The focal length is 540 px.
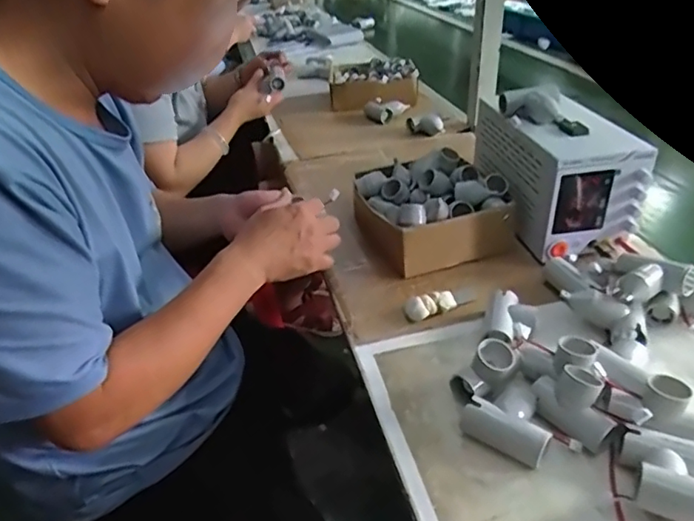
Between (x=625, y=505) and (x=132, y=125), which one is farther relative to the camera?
(x=132, y=125)

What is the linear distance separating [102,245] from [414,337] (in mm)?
346

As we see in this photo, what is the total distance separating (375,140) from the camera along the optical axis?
1.166 metres

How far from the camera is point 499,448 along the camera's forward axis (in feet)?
1.550

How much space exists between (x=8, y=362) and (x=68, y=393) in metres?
0.059

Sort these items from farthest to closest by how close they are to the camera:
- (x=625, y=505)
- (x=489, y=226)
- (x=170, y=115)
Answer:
(x=170, y=115)
(x=489, y=226)
(x=625, y=505)

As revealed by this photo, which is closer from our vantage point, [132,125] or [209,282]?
[209,282]

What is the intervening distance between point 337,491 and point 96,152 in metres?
0.978

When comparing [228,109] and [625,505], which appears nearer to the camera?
[625,505]

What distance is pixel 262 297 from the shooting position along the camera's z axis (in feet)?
4.406

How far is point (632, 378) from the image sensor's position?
502 millimetres

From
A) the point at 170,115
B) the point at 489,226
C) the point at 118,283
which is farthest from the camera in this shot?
the point at 170,115

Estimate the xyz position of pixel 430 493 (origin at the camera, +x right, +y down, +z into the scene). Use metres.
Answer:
(0.071, 0.196, 0.454)

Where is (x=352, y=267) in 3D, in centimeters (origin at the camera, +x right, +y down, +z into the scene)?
(0.8, 1.0, 73.7)

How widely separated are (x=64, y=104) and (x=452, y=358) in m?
0.495

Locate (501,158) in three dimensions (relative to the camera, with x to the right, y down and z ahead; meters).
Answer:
(0.228, -0.151, 0.797)

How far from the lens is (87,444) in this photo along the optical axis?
0.536m

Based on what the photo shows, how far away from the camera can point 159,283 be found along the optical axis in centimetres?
70.1

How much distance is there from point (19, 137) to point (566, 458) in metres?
0.531

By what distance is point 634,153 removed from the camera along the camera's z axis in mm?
644

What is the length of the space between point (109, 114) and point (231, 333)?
349 mm

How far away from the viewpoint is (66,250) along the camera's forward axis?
482 millimetres

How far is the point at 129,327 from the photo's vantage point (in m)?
0.563
